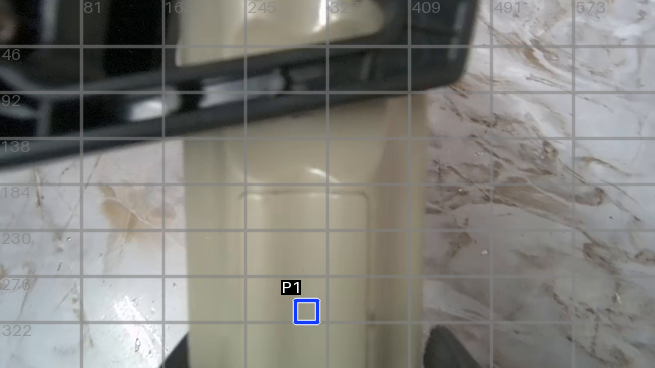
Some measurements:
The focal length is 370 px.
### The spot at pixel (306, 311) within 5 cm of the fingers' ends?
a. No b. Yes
b

